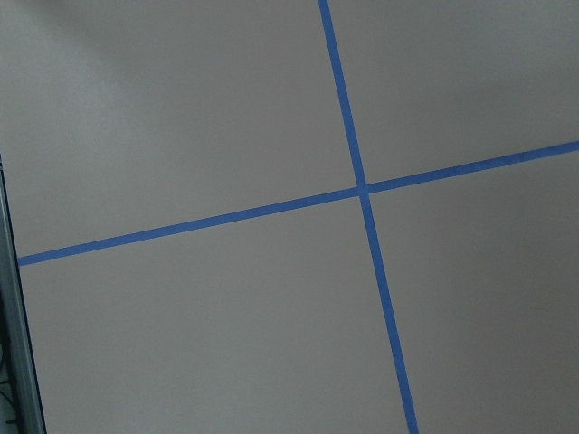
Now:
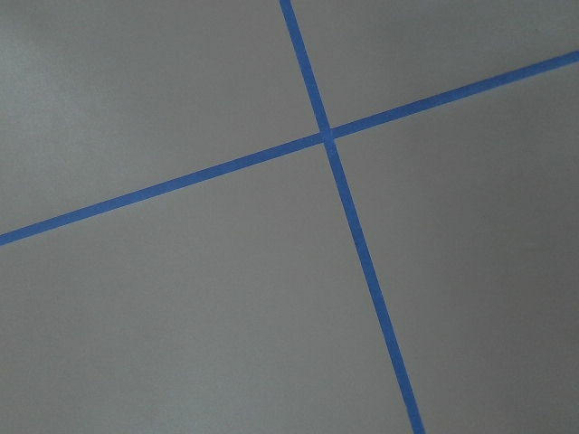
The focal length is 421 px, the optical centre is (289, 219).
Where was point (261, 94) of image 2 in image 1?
[309, 149]
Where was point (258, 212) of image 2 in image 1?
[296, 249]
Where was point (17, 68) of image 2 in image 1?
[102, 104]
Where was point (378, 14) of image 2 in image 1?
[417, 91]
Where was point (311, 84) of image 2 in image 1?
[353, 145]
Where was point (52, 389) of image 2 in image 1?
[104, 383]
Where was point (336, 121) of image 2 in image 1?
[371, 179]
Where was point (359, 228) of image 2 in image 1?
[383, 273]
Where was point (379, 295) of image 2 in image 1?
[395, 333]
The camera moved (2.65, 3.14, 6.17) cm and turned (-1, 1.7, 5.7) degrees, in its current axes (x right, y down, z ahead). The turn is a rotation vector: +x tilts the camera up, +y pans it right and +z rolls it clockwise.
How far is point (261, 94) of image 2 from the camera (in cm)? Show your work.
In image 1: (309, 149)
Lens distortion: small
Corrected for the turn = (309, 149) rotated by (1, -1.7, -5.7) degrees = (289, 140)
Shift in y = 140 − 94 = 46 px
Pixels from centre = 140 − 219 = -79 px
Depth = (focal length × move down − pixels from centre × move ahead) ÷ shift = (421 × 3.14 − (-79) × 6.17) ÷ 46 = (1321.94 − (-487.43)) ÷ 46 = 1809.37 ÷ 46 = 39.3 cm
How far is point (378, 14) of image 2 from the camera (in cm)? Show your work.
In image 1: (417, 91)
Lens distortion: small
Corrected for the turn = (417, 91) rotated by (1, -1.7, -5.7) degrees = (391, 73)
Shift in y = 73 − 14 = 59 px
Pixels from centre = 73 − 219 = -146 px
Depth = (focal length × move down − pixels from centre × move ahead) ÷ shift = (421 × 3.14 − (-146) × 6.17) ÷ 59 = (1321.94 − (-900.82)) ÷ 59 = 2222.76 ÷ 59 = 37.7 cm
